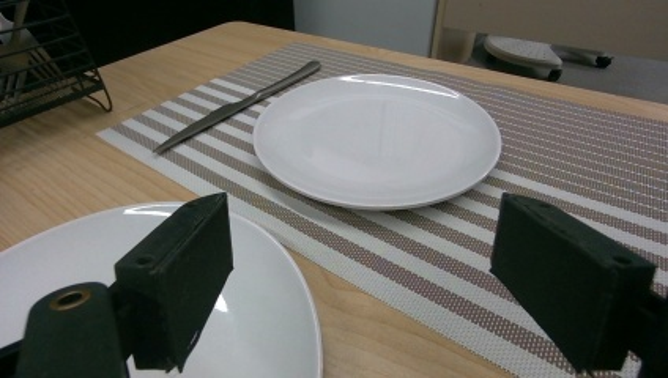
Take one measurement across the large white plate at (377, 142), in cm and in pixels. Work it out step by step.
Physical size ≈ 19.3 cm
Edge pixels: (254, 141), (500, 141)
Apparent size = 500 − 254 = 246 px
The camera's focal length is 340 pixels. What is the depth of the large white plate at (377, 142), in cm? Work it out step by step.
Depth = focal length × physical size / apparent size = 340 × 19.3 / 246 = 26.7 cm
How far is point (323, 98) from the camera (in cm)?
34.7
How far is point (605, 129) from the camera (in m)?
0.303
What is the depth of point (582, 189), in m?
0.247
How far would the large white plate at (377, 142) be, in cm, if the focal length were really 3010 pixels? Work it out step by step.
Depth = focal length × physical size / apparent size = 3010 × 19.3 / 246 = 236.2 cm
